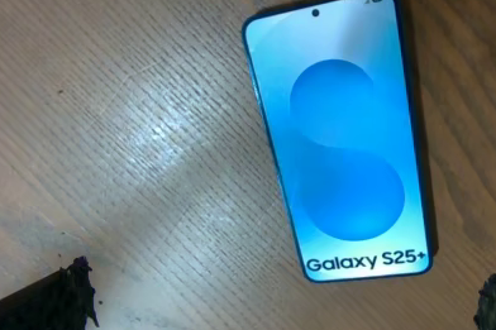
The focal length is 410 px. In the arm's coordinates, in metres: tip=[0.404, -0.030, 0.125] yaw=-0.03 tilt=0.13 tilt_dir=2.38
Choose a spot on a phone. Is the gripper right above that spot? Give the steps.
Phone: pixel (323, 44)
Where the gripper would land: (308, 128)
Offset right in the picture ≈ 0.005 m
Offset up in the picture ≈ 0.042 m
Picture right, in the arm's axes = (cos(yaw), sin(yaw)) = (cos(-0.03), sin(-0.03)) = (1.000, -0.030)
Picture up, in the arm's axes = (-sin(yaw), cos(yaw)) = (0.030, 1.000)
Move = offset right · picture right + offset up · picture up = 0.005 · (1.000, -0.030) + 0.042 · (0.030, 1.000) = (0.006, 0.042) m
Target = tip + move = (0.404, -0.030) + (0.006, 0.042) = (0.410, 0.012) m
Length of the move = √(0.006² + 0.042²) = 0.042 m
Lined up (within 0.02 m)? 0.042 ≥ 0.02, so no
